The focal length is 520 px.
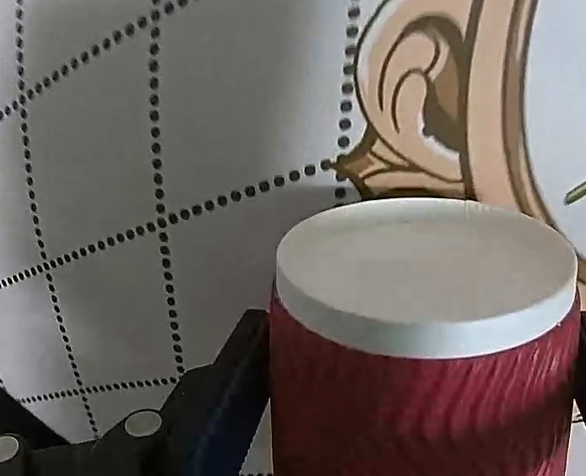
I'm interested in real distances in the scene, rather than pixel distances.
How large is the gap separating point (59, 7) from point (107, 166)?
4.5 centimetres

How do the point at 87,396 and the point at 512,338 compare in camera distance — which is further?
the point at 87,396

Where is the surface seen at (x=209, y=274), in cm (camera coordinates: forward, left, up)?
(14.0, 2.3, -1.0)

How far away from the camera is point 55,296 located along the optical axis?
16.3 centimetres

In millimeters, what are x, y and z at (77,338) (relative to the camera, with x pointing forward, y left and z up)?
(168, 76, -35)

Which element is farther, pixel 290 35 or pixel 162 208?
pixel 162 208

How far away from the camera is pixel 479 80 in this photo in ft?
0.333

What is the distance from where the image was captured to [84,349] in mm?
170

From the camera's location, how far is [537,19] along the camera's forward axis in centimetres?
9.2

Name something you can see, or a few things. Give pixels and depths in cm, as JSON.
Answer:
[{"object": "red ribbed paper cup", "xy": [419, 464], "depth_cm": 7.8}]

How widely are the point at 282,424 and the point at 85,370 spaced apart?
109 millimetres

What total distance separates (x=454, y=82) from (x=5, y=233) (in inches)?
5.83

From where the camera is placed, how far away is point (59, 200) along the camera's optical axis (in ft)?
0.475

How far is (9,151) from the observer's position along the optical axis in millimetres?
144

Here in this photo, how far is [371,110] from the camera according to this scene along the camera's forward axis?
11.1cm

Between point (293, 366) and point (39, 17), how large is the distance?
0.113m

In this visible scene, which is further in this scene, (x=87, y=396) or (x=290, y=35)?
(x=87, y=396)

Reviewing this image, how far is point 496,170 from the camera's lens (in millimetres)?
109
